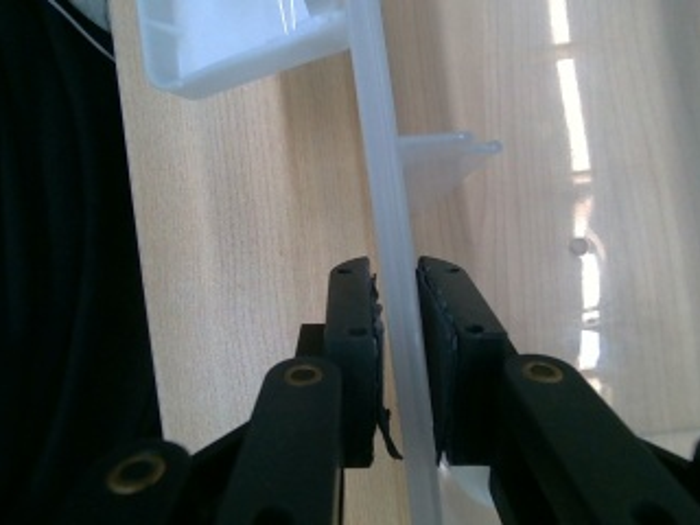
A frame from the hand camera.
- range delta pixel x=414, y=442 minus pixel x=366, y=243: -100 mm
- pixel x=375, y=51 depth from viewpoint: 69 mm
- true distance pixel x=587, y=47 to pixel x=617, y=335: 104 mm
